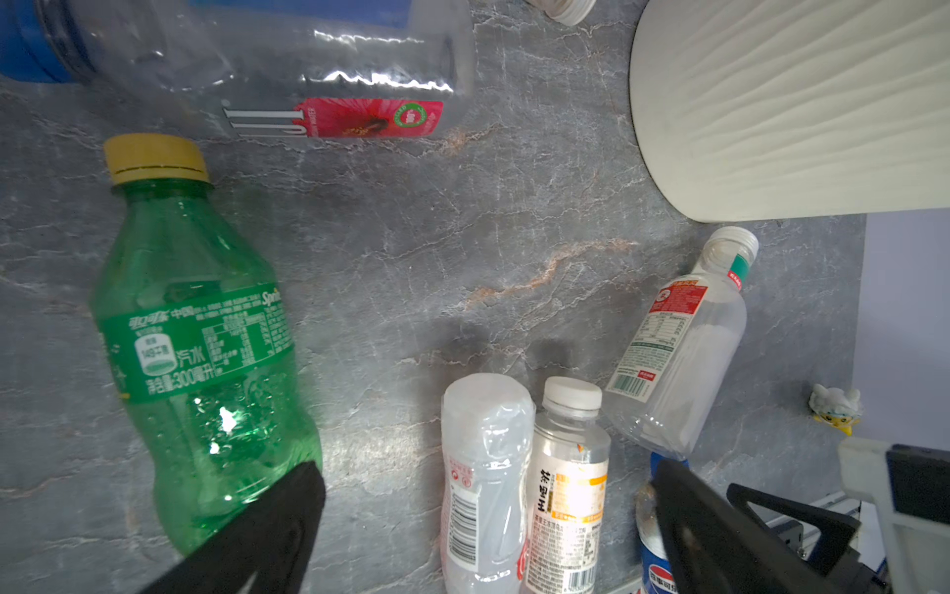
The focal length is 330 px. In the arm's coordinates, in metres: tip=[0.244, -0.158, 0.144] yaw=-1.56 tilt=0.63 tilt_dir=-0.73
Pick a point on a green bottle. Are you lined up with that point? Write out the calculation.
Green bottle: pixel (186, 308)
Where the gripper would land if lowered straight down: (384, 375)
Error right in the picture ≈ -0.084 m
Error up in the picture ≈ 0.045 m
Picture right, in the arm's axes = (cos(yaw), sin(yaw)) = (cos(-1.56), sin(-1.56)) = (0.011, -1.000)
Picture up, in the arm's axes = (-sin(yaw), cos(yaw)) = (1.000, 0.011)
Move = error right × picture right + error up × picture up = -0.084 × (0.011, -1.000) + 0.045 × (1.000, 0.011) = (0.044, 0.084) m
New position = tip + move = (0.244, -0.158) + (0.044, 0.084) = (0.288, -0.074) m
Distance to move = √(0.044² + 0.084²) = 0.095 m
Lined up (within 0.02 m)? 0.095 ≥ 0.02, so no
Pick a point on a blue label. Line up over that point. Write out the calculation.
Blue label: pixel (658, 574)
Where the gripper would land if lowered straight down: (384, 375)
Error right in the picture ≈ 0.228 m
Error up in the picture ≈ -0.182 m
Picture right, in the arm's axes = (cos(yaw), sin(yaw)) = (cos(-1.56), sin(-1.56)) = (0.011, -1.000)
Picture up, in the arm's axes = (-sin(yaw), cos(yaw)) = (1.000, 0.011)
Move = error right × picture right + error up × picture up = 0.228 × (0.011, -1.000) + (-0.182) × (1.000, 0.011) = (-0.179, -0.230) m
New position = tip + move = (0.244, -0.158) + (-0.179, -0.230) = (0.065, -0.388) m
Distance to move = √((-0.179)² + (-0.230)²) = 0.291 m
Lined up to begin with (within 0.02 m)? 0.291 ≥ 0.02, so no
